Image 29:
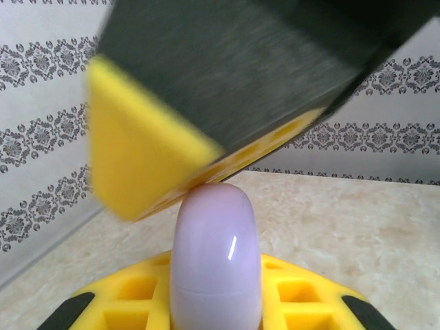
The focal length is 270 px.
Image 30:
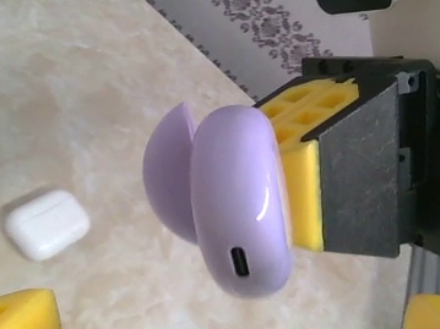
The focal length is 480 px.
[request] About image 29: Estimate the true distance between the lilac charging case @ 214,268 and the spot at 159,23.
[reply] ~50 millimeters
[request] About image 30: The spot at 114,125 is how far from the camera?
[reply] ~492 millimeters
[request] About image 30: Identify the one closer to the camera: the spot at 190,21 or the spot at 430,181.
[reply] the spot at 430,181
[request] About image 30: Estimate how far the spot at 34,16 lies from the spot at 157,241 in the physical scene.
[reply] ~290 millimeters
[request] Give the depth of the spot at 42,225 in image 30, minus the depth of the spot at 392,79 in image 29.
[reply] -184 millimeters
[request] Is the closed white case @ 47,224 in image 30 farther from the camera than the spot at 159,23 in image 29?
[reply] yes
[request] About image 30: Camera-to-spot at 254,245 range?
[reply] ~108 millimeters
